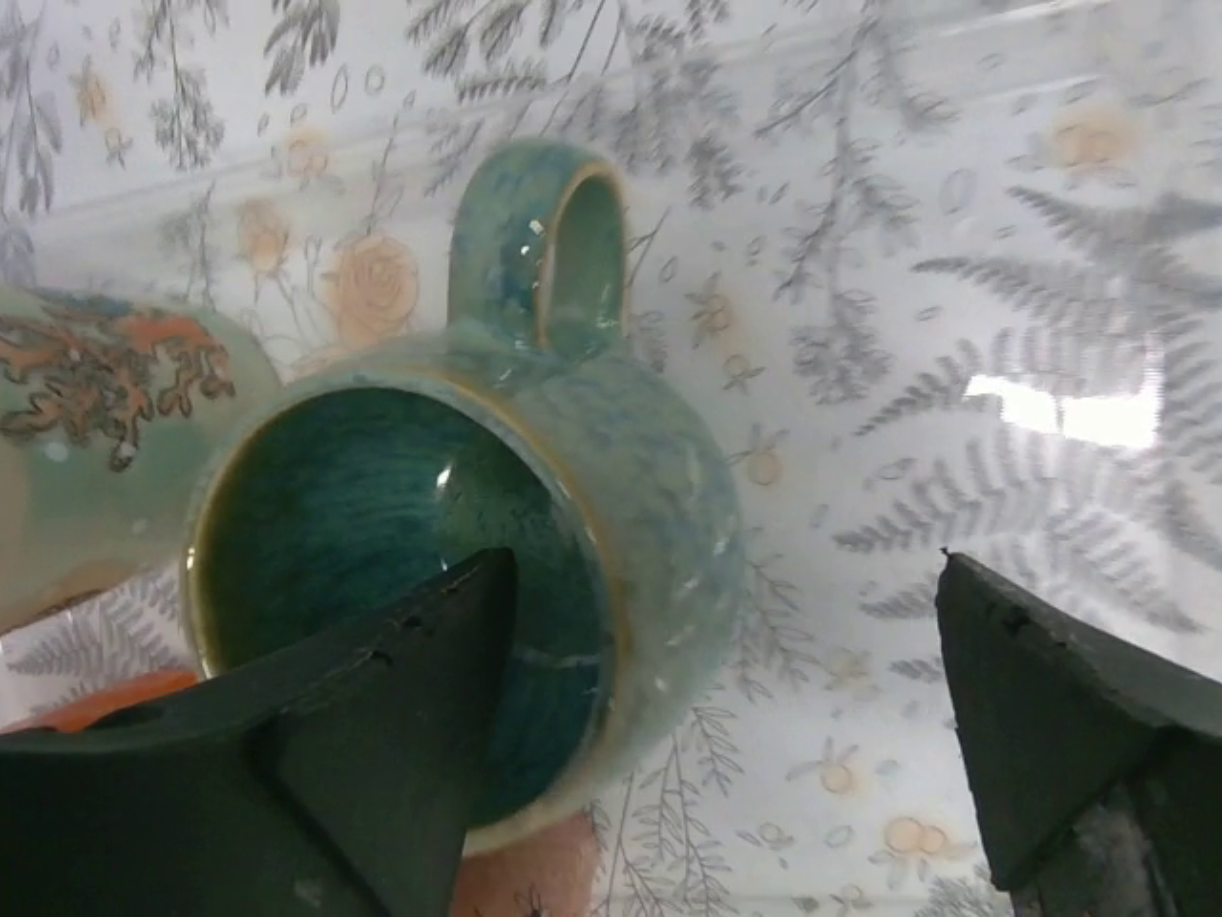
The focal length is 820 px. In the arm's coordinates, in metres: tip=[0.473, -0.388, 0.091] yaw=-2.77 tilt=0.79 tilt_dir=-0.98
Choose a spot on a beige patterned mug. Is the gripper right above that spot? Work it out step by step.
Beige patterned mug: at (54, 440)
Where the gripper would land: (783, 510)
Gap right in the image ≈ -0.144 m
Gap up in the image ≈ 0.021 m
Image right, in the arm's axes = (cos(yaw), sin(yaw)) = (cos(-2.77), sin(-2.77)) = (-0.932, -0.363)
Image up, in the arm's axes = (-sin(yaw), cos(yaw)) = (0.363, -0.932)
Move = gap right · image right + gap up · image up = -0.144 · (-0.932, -0.363) + 0.021 · (0.363, -0.932) = (0.142, 0.033) m
New position = tip + move = (0.473, -0.388) + (0.142, 0.033) = (0.615, -0.355) m
Length of the move = √(0.142² + 0.033²) = 0.146 m
Lined up (within 0.02 m)? 0.146 ≥ 0.02, so no
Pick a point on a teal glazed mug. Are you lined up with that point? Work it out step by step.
Teal glazed mug: at (493, 478)
Where the gripper would land: (783, 510)
Gap right in the image ≈ -0.078 m
Gap up in the image ≈ 0.008 m
Image right, in the arm's axes = (cos(yaw), sin(yaw)) = (cos(-2.77), sin(-2.77)) = (-0.932, -0.363)
Image up, in the arm's axes = (-sin(yaw), cos(yaw)) = (0.363, -0.932)
Move = gap right · image right + gap up · image up = -0.078 · (-0.932, -0.363) + 0.008 · (0.363, -0.932) = (0.076, 0.021) m
New position = tip + move = (0.473, -0.388) + (0.076, 0.021) = (0.549, -0.367) m
Length of the move = √(0.076² + 0.021²) = 0.079 m
Lined up (within 0.02 m)? 0.079 ≥ 0.02, so no
